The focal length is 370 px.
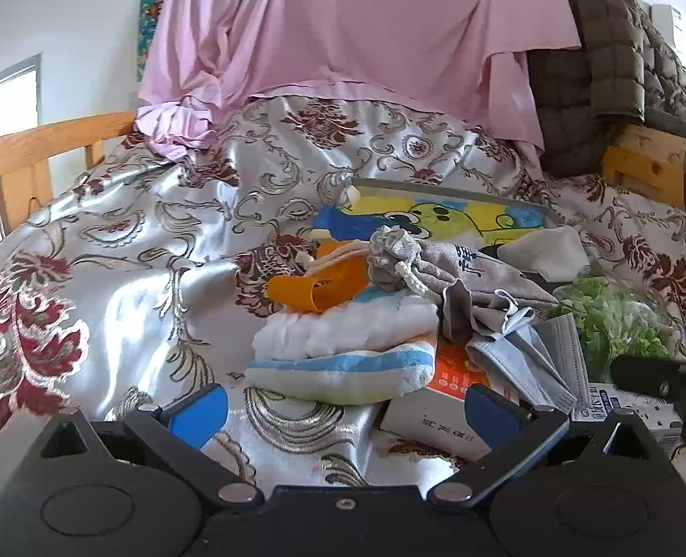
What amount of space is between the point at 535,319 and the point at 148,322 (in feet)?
0.941

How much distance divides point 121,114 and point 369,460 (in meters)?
0.847

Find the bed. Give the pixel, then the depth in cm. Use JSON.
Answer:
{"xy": [96, 264], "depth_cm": 24.8}

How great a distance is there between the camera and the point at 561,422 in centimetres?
7.8

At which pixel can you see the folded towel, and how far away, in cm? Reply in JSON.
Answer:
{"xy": [342, 352], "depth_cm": 21.8}

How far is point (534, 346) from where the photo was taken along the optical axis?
23.6 centimetres

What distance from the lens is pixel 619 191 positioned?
1.780ft

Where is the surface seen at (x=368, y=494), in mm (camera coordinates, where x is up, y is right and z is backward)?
(-39, 5, -58)

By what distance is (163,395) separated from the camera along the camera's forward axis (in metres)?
0.217

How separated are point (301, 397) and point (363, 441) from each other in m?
0.045

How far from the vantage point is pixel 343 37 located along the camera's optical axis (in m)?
0.914

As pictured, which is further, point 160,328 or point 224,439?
point 160,328

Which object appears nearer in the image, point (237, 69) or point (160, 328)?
point (160, 328)

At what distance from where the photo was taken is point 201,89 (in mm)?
886

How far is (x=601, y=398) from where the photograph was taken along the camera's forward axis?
0.213m

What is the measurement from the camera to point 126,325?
0.214 m

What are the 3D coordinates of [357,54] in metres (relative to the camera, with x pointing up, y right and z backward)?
(0.663, 0.042, -0.939)

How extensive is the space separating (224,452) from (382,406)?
0.102m

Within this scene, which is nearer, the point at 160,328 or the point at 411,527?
the point at 411,527
